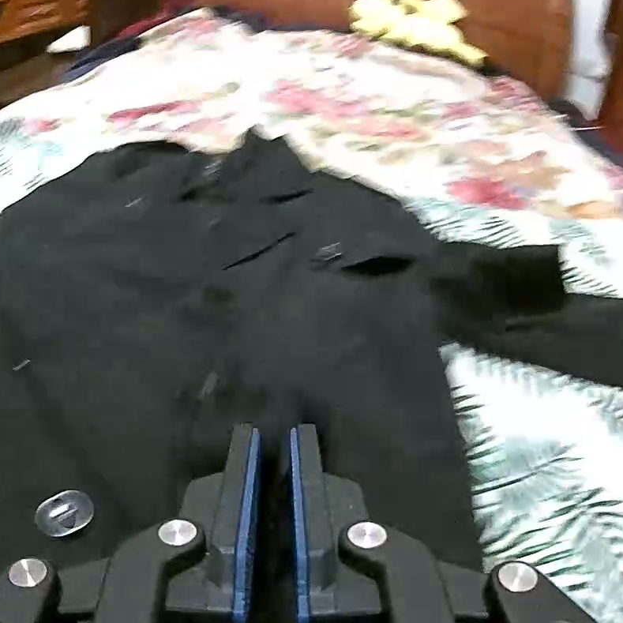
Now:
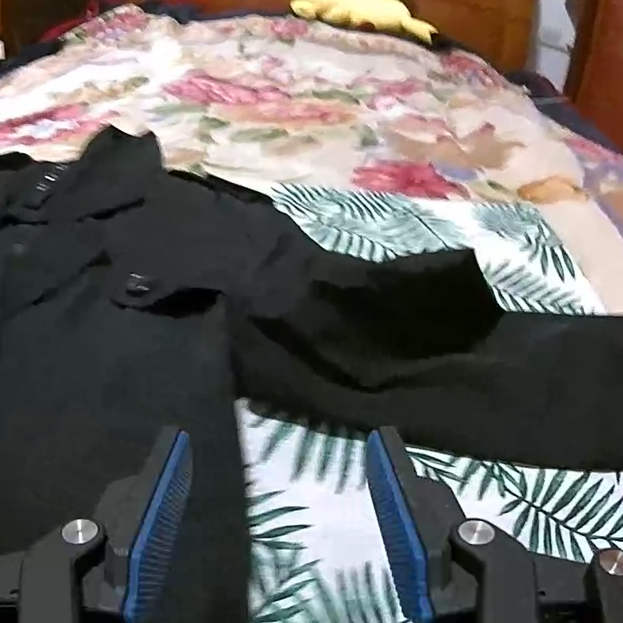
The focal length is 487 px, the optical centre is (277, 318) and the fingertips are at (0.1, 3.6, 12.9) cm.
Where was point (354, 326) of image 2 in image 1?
[492, 289]
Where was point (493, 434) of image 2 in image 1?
[577, 363]
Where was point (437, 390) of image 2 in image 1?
[540, 335]
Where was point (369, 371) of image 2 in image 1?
[498, 319]
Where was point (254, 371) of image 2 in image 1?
[441, 313]
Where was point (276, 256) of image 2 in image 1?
[427, 241]
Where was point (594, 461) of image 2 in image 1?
out of view
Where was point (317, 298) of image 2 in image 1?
[474, 269]
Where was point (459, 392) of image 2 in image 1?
[554, 337]
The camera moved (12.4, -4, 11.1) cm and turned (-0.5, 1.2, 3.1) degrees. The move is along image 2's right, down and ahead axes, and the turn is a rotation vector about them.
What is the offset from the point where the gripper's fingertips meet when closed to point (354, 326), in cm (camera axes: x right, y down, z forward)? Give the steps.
In image 1: (492, 289)
Lens distortion: too large to triangulate
Depth by eye: about 25.3 cm
Right of the camera = (x - centre x) * depth / focal length = (354 - 277) * 25.3 / 487 = 4.0 cm
Down from the camera = (y - centre y) * depth / focal length = (326 - 318) * 25.3 / 487 = 0.4 cm
From the fingertips = (right, down, depth) - fingertips = (4.0, 0.4, 25.3) - (0.1, 3.6, 12.9) = (3.9, -3.2, 12.4) cm
If I closed now, would that point be between the fingertips? no
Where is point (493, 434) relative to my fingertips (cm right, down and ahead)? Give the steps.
In image 1: (577, 363)
Lens distortion: significant, but it mostly cancels in the depth
Corrected for the turn = (577, 363) rotated by (0.5, -1.2, -3.1) degrees = (565, 342)
Parallax in y = 342 - 434 = -92 px
Pixels from centre = 342 - 318 = 24 px
Depth = (focal length * move down - pixels from centre * move ahead) / parallax = (487 * (-4) - 24 * 11.1) / (-92) = (-1948 - 266.4) / (-92) = -2214.4 / (-92) = 24.1 cm
Right of the camera: about 11.8 cm
Down from the camera: about 6.3 cm
From the fingertips = (right, down, depth) - fingertips = (11.8, 6.3, 24.1) - (0.1, 3.6, 12.9) = (11.7, 2.7, 11.2) cm
If I closed now, would that point be between the fingertips? no
